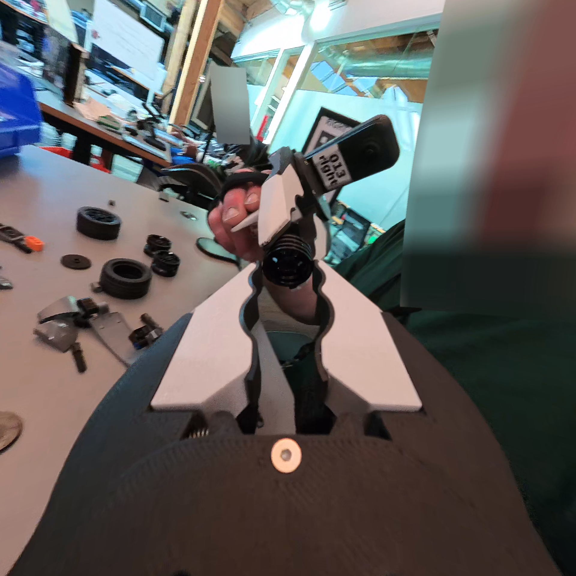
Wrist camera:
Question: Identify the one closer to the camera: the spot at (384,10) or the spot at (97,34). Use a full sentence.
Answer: Of the spot at (384,10) and the spot at (97,34), the camera is closer to the spot at (384,10).

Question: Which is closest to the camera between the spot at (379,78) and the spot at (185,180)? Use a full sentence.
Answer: For the spot at (379,78) versus the spot at (185,180), closer to the camera is the spot at (185,180).

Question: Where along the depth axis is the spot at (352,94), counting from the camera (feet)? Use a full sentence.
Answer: From where the picture was taken, the spot at (352,94) is about 10.7 ft away.

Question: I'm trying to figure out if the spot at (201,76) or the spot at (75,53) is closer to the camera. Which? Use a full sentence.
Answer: Of the two, the spot at (201,76) and the spot at (75,53), the one nearest the camera is the spot at (75,53).

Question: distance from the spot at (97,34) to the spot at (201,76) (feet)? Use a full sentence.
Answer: The segment joining the spot at (97,34) and the spot at (201,76) has a length of 7.0 ft.

